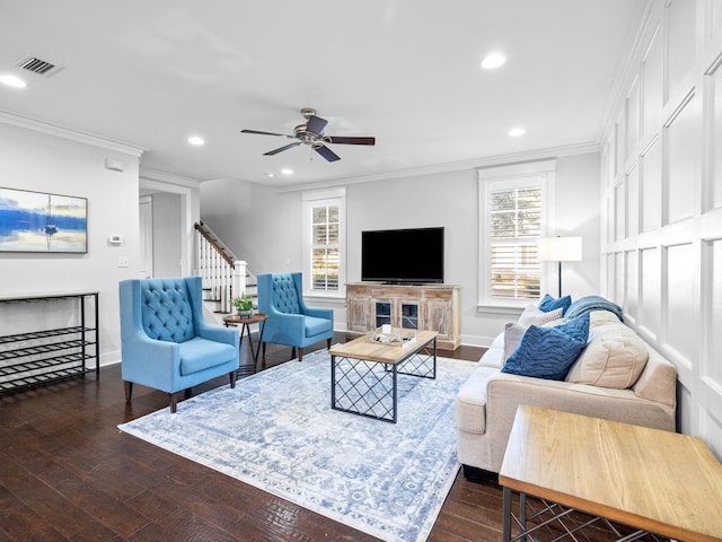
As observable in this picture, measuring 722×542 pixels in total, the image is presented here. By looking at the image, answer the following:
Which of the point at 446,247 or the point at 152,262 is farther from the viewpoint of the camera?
the point at 152,262

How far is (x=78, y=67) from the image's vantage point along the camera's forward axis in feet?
8.93

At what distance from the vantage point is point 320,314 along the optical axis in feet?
16.4

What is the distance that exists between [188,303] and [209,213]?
4.79 metres

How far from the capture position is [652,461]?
1.20 m

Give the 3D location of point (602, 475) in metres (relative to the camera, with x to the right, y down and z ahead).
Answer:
(0.74, 0.63, 1.11)

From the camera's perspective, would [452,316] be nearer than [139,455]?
No

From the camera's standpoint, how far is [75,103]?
3.33m

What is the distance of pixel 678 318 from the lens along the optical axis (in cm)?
167

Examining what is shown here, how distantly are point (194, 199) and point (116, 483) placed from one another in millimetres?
5260

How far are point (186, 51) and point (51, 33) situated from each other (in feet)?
2.60

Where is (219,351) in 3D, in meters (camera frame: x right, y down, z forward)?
(-1.27, 0.72, 3.27)

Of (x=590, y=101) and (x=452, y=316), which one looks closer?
(x=590, y=101)

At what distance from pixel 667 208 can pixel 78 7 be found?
337 cm

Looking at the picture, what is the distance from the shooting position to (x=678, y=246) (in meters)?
1.65

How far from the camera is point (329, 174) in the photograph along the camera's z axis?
6.06 meters

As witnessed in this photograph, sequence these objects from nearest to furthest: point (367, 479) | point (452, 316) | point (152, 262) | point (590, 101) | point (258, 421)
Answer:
point (367, 479), point (258, 421), point (590, 101), point (452, 316), point (152, 262)

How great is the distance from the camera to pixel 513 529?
66.1 inches

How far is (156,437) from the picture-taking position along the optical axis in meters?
2.54

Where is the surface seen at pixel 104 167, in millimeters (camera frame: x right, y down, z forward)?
(-3095, -1245, 4391)

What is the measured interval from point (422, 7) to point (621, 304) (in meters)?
2.68

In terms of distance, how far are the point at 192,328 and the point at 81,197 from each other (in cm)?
213

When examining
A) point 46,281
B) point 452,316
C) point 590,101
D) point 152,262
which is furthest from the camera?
point 152,262
